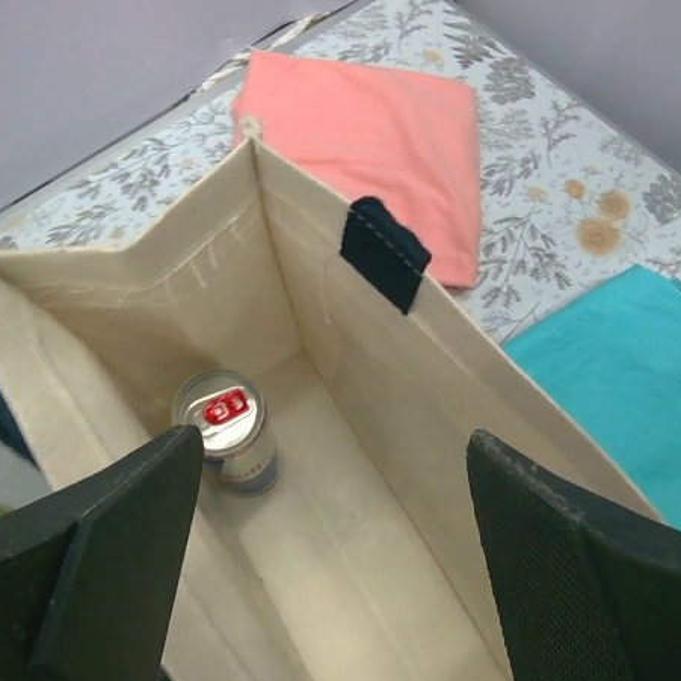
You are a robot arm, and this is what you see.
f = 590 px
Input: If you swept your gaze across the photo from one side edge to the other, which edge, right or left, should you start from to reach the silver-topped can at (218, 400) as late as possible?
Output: right
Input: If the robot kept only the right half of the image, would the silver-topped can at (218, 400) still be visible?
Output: no
